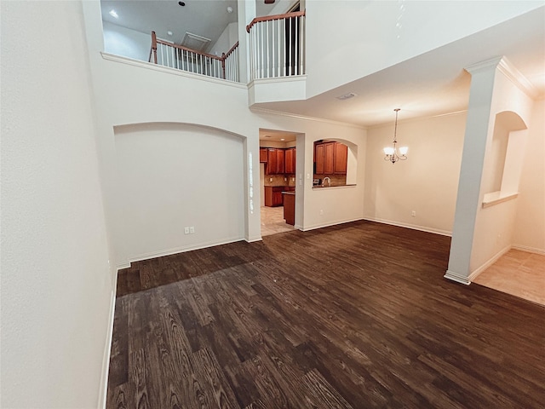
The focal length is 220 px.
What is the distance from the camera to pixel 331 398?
4.76 feet

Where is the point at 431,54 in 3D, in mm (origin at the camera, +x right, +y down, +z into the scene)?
(1709, -1608, 2393)

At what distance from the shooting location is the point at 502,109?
9.18ft

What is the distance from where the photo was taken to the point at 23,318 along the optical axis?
597 mm

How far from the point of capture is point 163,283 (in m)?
2.93

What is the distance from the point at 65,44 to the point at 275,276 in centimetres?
295

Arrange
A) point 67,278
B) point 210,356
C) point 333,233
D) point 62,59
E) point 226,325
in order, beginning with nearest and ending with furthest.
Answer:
1. point 67,278
2. point 62,59
3. point 210,356
4. point 226,325
5. point 333,233

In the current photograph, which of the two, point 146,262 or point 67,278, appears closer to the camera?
point 67,278

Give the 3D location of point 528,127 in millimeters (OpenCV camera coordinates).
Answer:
(4350, -1310, 3779)

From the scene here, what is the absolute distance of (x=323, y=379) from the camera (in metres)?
1.58

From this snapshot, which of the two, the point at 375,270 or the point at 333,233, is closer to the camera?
the point at 375,270

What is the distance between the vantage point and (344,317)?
224 centimetres

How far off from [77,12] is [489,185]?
5683 mm

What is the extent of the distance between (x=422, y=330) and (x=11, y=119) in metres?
2.93

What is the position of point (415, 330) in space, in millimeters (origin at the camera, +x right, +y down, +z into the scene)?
(1323, 1165, 2062)

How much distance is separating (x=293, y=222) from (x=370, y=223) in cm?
214

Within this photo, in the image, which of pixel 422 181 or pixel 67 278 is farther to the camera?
pixel 422 181

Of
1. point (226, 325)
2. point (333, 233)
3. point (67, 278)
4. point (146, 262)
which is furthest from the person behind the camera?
point (333, 233)

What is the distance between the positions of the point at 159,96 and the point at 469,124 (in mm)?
4236

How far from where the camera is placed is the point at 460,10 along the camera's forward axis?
6.86 feet

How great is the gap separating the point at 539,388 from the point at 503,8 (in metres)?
2.93

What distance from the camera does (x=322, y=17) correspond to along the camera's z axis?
3.29 metres

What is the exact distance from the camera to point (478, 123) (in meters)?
2.64
